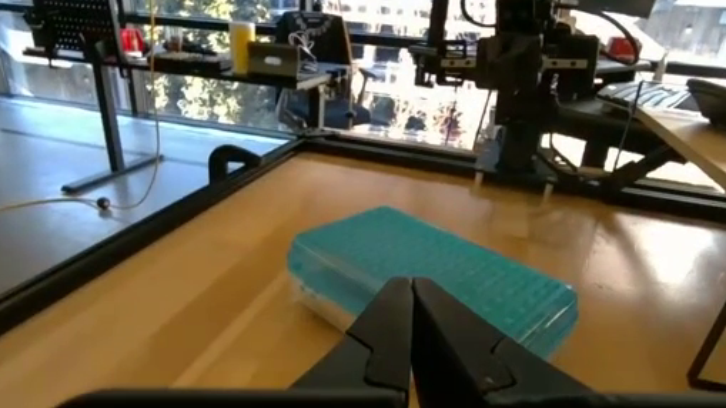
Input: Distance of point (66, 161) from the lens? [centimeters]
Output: 312.9
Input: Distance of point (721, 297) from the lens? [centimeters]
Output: 46.2
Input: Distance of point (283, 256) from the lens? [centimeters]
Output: 48.1
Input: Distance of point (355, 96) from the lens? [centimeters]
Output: 321.5
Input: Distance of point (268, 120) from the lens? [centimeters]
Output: 361.3
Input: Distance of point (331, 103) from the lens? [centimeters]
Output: 257.4
